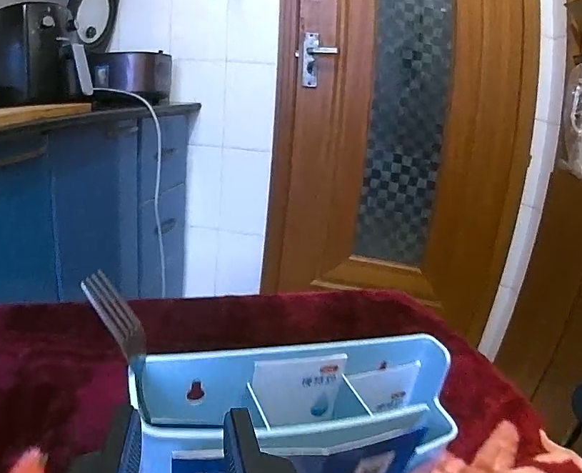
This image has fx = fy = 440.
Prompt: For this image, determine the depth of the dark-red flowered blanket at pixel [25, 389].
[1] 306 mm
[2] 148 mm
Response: [1]

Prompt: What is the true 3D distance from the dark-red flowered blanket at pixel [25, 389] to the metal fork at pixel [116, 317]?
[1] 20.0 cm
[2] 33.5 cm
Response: [1]

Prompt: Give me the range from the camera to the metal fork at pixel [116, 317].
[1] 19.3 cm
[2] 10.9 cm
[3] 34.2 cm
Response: [1]

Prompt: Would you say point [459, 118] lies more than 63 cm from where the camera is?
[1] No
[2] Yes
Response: [2]

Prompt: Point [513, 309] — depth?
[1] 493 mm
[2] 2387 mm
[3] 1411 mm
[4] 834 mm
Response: [3]

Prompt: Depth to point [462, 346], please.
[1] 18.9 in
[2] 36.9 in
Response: [1]

